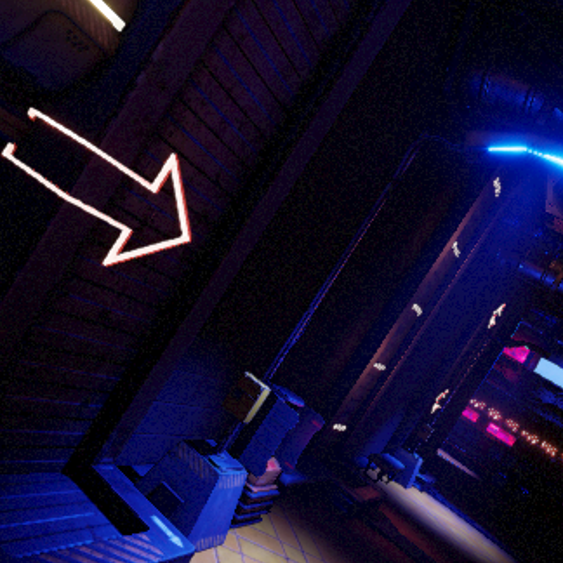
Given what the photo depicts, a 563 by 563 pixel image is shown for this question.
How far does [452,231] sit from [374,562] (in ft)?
22.2

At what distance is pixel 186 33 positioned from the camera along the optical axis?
436cm

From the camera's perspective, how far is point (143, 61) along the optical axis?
4.25 metres

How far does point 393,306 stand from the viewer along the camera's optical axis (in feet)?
39.3

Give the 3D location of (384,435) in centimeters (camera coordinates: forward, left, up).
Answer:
(1856, -351, -527)

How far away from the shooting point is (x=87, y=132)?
169 inches

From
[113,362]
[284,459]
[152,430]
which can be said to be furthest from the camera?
[284,459]

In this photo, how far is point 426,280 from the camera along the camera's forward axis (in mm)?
12083

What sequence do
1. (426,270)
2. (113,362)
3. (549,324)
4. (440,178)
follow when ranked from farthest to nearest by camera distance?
(549,324), (426,270), (440,178), (113,362)

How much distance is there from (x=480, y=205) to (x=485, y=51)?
538 centimetres

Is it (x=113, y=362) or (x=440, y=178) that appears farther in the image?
(x=440, y=178)

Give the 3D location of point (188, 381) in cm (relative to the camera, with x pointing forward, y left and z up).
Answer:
(751, 127, -138)

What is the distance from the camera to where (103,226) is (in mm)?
4886

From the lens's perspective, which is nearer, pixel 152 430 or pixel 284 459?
pixel 152 430

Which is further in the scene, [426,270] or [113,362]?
[426,270]

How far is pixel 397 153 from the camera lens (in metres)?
8.97

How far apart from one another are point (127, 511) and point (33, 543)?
44.3 inches

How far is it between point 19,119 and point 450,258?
10930 mm

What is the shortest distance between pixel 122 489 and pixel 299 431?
3.23m

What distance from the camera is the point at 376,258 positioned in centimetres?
1041

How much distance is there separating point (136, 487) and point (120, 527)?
99cm

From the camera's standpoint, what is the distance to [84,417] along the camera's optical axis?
588cm

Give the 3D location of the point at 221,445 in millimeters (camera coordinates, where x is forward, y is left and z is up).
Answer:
(6787, 744, -2056)
